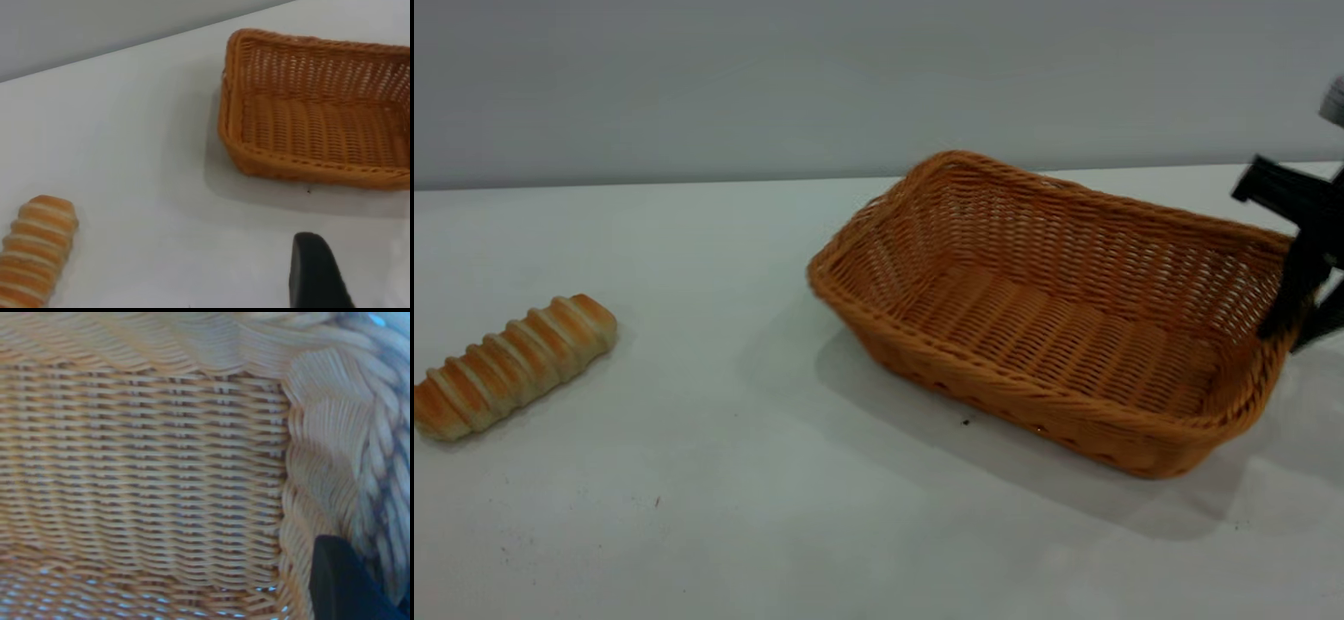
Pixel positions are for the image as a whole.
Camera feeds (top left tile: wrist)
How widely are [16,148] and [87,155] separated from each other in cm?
8.5

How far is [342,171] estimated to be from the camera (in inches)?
19.32

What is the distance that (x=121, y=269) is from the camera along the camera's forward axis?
48.2cm

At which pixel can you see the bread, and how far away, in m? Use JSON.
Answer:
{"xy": [27, 265], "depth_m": 0.434}

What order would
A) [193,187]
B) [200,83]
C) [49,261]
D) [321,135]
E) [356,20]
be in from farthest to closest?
[356,20], [200,83], [321,135], [193,187], [49,261]

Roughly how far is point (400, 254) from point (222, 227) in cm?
20.7

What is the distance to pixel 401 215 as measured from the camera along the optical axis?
564 millimetres

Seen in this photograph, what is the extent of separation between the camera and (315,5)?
81.4 centimetres

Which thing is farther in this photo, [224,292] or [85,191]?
[85,191]

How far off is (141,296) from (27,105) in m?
0.307

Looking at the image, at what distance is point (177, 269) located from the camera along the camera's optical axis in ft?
1.604

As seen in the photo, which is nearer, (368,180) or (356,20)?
(368,180)

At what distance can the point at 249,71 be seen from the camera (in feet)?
2.088

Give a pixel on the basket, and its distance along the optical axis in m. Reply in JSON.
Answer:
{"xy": [314, 168], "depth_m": 0.496}

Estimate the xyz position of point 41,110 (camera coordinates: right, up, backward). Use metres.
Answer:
(-0.216, 0.057, -0.608)

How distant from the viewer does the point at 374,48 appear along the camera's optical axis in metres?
0.615

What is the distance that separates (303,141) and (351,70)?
0.126 meters

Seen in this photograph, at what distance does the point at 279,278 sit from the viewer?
1.627 feet

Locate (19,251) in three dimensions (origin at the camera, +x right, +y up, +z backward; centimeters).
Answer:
(-17.8, -9.3, -44.1)
